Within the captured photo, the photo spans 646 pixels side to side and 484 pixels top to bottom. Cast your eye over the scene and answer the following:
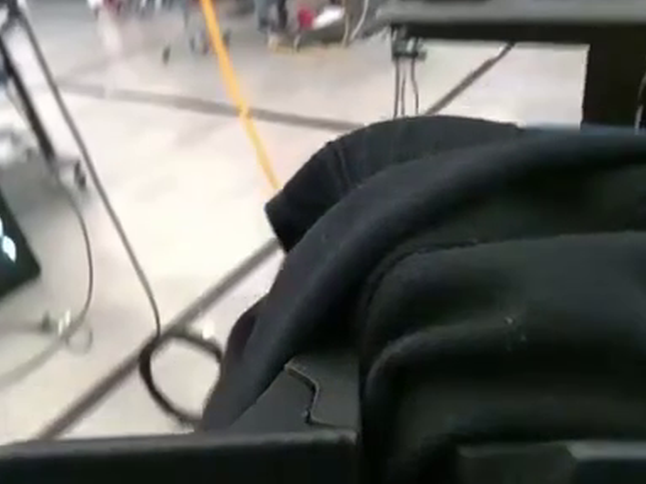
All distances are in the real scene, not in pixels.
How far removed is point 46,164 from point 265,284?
166.6 centimetres

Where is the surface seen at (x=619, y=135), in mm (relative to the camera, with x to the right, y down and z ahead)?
(57, -21, 105)

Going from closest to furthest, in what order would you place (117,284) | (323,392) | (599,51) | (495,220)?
(323,392)
(495,220)
(599,51)
(117,284)

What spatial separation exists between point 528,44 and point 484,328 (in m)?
0.83

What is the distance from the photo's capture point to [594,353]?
0.08 metres

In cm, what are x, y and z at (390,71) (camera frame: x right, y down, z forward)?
(43.3, -109.9, 349.6)

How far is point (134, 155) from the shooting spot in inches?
120.42

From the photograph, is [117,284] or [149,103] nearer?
[117,284]

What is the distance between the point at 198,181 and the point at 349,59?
67.72 inches

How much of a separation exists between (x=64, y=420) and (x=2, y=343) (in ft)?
1.72

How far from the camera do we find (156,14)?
5357 millimetres

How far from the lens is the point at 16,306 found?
2068mm

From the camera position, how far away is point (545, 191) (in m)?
0.10

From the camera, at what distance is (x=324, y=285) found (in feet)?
0.31

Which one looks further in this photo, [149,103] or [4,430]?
[149,103]

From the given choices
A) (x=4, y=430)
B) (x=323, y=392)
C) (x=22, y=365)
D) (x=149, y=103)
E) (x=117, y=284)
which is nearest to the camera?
(x=323, y=392)

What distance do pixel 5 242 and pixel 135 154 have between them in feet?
3.62

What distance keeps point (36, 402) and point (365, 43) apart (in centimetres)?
338.6

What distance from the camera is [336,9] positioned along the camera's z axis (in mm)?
4318

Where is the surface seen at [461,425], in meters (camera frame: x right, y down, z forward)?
(0.016, 0.021, 0.062)

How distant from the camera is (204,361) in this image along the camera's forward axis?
1637 millimetres

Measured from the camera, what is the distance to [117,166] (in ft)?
9.78

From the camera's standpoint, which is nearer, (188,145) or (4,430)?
(4,430)
